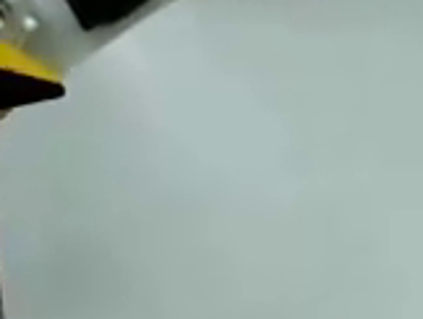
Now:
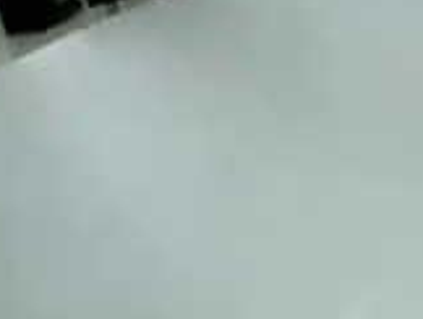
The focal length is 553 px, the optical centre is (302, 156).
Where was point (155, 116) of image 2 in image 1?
[307, 73]
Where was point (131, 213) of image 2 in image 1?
[319, 194]
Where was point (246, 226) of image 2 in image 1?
out of view
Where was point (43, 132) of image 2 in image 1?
[166, 112]
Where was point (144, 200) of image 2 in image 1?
[331, 175]
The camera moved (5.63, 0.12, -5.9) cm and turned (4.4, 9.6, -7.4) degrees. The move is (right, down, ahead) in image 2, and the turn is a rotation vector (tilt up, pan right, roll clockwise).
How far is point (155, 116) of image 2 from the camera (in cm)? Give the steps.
In image 1: (307, 73)
Lens distortion: too large to triangulate
Depth by eye ≈ 37.0 cm
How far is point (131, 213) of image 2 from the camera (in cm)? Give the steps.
In image 1: (319, 194)
Lens distortion: too large to triangulate
Depth by eye ≈ 28.0 cm
